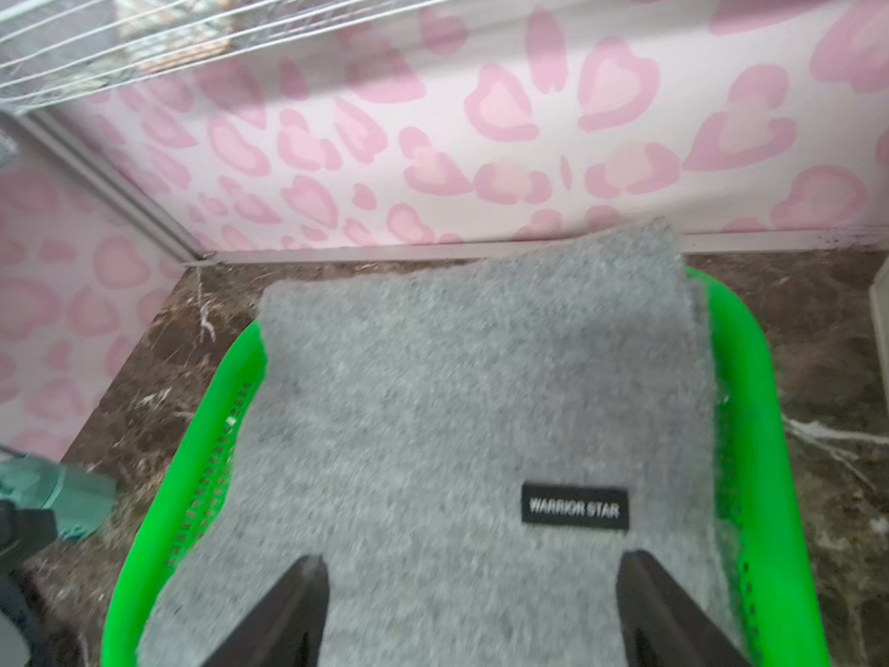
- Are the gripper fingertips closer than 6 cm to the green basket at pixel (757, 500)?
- No
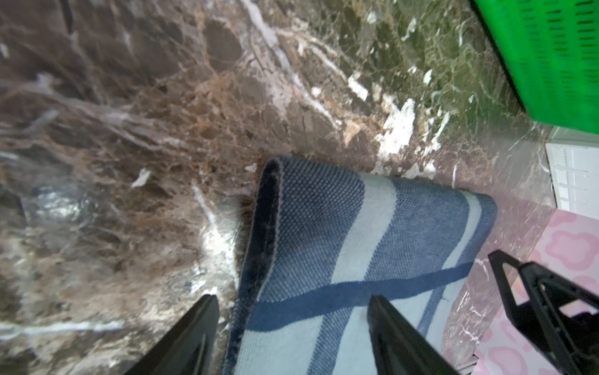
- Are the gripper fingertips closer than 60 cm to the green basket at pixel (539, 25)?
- Yes
